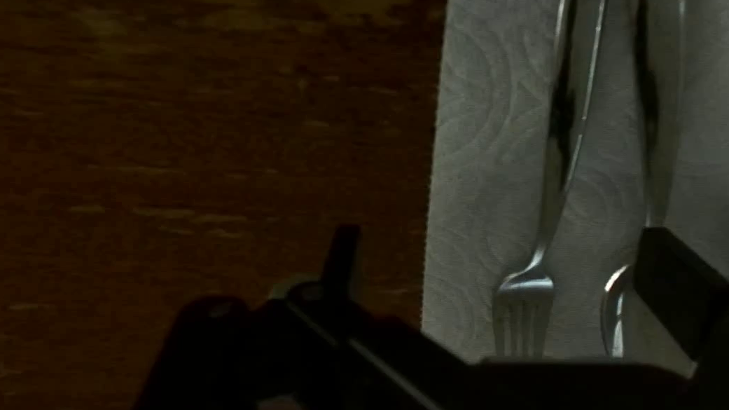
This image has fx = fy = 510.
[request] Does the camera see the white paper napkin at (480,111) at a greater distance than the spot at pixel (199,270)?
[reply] no
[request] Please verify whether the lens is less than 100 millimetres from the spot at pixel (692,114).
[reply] no
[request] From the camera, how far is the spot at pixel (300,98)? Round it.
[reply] 17 centimetres
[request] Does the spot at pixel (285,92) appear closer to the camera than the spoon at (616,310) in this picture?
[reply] yes
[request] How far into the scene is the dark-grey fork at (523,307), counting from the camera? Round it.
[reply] 21 centimetres
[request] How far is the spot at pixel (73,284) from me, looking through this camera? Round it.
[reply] 21 centimetres
